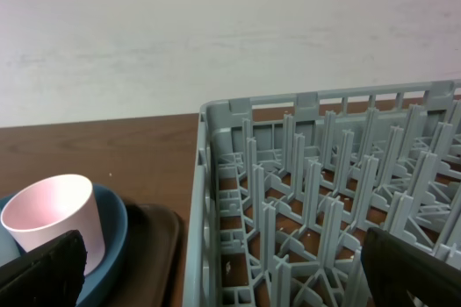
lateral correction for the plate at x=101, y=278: left
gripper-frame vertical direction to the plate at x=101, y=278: down
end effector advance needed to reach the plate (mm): 93
